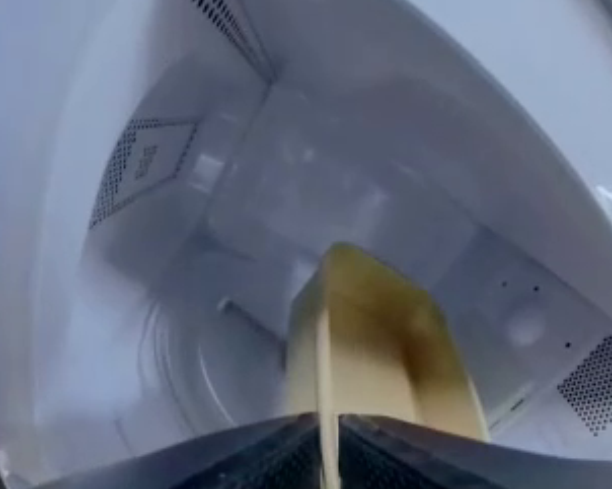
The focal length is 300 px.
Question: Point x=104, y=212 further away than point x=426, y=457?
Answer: Yes

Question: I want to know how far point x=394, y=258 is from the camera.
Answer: 13.7 in

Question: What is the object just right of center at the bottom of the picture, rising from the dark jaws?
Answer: An open tan container

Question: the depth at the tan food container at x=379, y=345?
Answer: 7.4 in

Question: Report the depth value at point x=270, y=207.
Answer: 12.9 in

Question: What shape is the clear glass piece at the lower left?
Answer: Round, like a disc

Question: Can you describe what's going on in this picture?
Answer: A gripper with dark jaws is holding an open tan container inside what looks like a white microwave. A clear glass turntable sits on the left, and patches of small perforations are visible in the walls.

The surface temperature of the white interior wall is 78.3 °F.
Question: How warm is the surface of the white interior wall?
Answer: 78.3 °F

